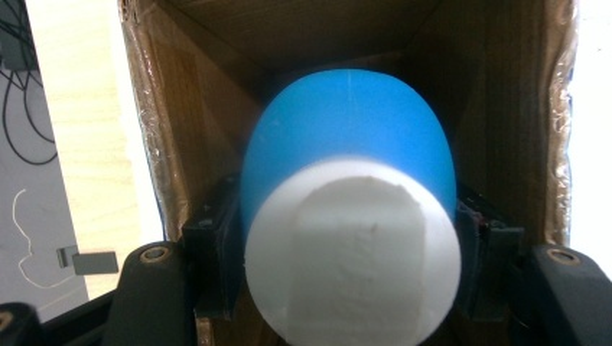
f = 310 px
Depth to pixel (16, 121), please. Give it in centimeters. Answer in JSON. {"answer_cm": 109}
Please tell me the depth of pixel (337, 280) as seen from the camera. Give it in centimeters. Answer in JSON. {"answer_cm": 6}
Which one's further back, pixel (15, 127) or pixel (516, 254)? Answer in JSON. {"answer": "pixel (15, 127)"}
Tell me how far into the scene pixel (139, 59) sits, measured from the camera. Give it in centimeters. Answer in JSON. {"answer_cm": 7}
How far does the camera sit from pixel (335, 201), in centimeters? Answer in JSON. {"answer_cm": 6}
